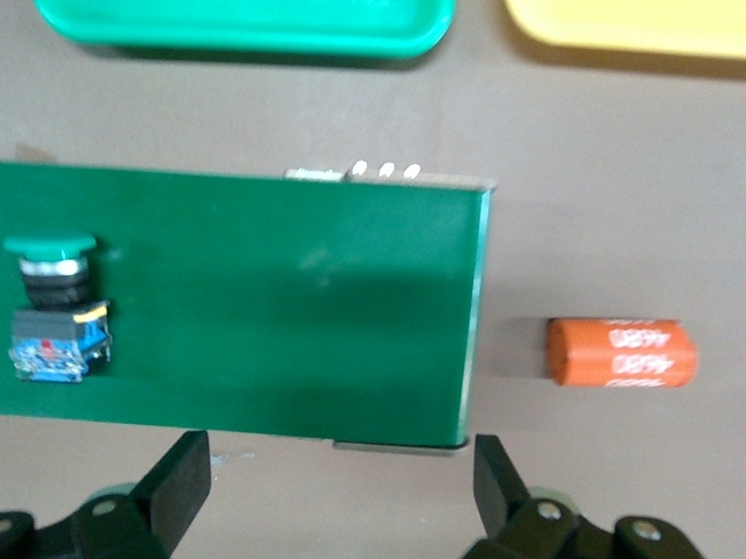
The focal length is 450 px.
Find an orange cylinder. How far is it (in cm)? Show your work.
Location: (591, 352)
Edges: (621, 386), (622, 320)
Span in the image = sqrt((622 - 621)^2 + (386 - 320)^2) = 66 px
Actual span: about 4.3 cm
Distance from the camera = focal length * actual span / span in the image = 450 * 4.3 / 66 = 29.3 cm
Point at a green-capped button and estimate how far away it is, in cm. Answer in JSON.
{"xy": [55, 247], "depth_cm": 22.9}
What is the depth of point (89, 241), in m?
0.241
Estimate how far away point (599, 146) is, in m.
0.298
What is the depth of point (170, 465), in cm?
12.5
